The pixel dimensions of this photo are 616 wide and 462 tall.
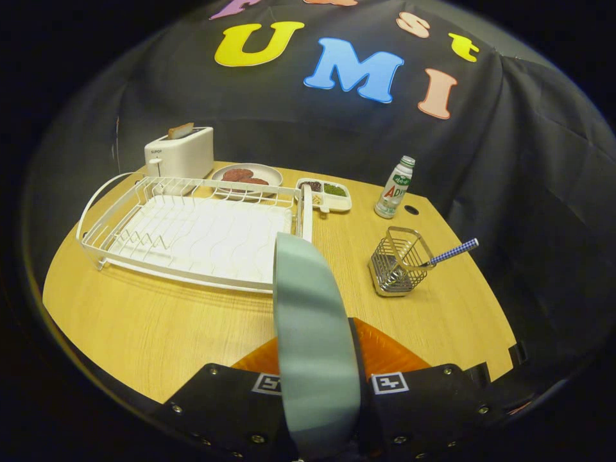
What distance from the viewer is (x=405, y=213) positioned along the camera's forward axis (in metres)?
0.615

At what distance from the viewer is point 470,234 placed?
783mm

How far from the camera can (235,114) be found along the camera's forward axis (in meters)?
0.620

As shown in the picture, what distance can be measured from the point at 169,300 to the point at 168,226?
19.6 cm

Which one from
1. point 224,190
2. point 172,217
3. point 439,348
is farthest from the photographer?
point 224,190

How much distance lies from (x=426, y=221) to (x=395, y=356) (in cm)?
63.6

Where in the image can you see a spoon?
(453, 252)

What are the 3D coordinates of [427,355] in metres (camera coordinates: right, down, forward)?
(0.168, 0.212, 0.219)

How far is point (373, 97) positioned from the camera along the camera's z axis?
2.015ft

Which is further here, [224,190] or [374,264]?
[224,190]

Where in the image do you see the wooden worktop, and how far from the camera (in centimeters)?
(174, 328), 21.4 centimeters

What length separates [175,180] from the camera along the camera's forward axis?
15.94 inches

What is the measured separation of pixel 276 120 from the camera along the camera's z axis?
0.659m

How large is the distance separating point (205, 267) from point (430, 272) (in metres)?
0.443

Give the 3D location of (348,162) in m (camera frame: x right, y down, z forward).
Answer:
(0.154, -0.320, 0.794)

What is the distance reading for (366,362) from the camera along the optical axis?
76 mm

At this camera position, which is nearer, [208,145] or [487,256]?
[208,145]

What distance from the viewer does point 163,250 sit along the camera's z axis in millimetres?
320

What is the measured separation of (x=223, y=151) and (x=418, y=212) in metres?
0.760
